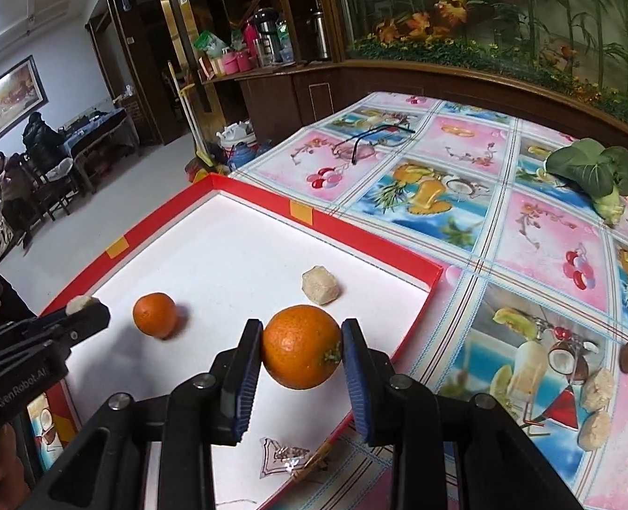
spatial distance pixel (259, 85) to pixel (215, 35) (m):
0.58
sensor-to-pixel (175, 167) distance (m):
2.40
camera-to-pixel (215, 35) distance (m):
1.33
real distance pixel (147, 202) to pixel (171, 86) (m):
2.02
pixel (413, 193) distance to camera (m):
0.27
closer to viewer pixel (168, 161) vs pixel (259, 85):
pixel (259, 85)
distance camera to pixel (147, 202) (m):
2.01
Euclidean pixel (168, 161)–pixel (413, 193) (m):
2.93
